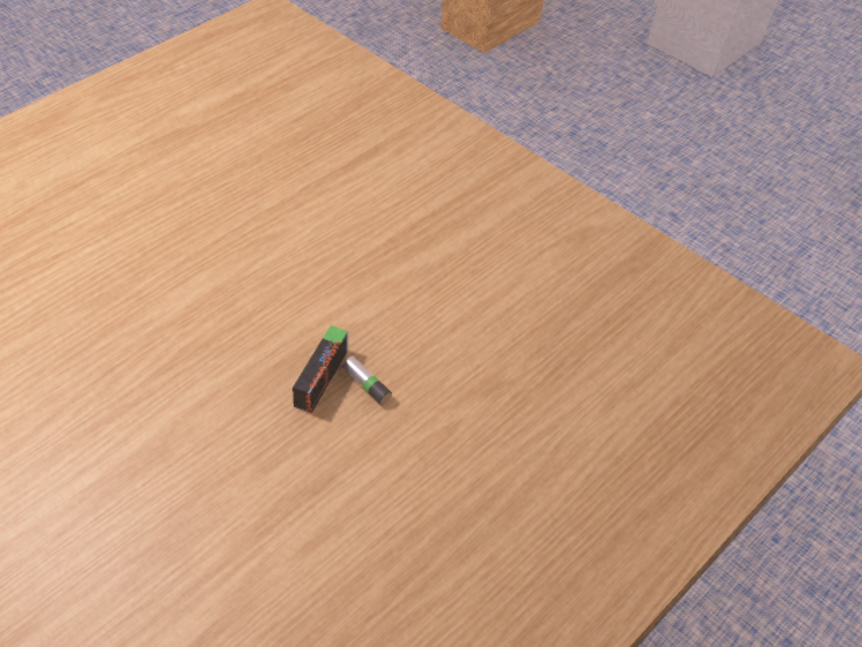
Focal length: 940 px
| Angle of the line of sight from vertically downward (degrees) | 41° |
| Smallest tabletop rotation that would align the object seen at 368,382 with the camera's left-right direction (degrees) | 47° |
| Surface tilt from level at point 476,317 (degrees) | 0° |
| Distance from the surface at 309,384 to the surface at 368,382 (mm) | 53 mm |
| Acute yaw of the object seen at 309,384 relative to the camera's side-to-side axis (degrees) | 69° |
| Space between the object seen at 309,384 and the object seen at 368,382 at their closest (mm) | 4 mm |
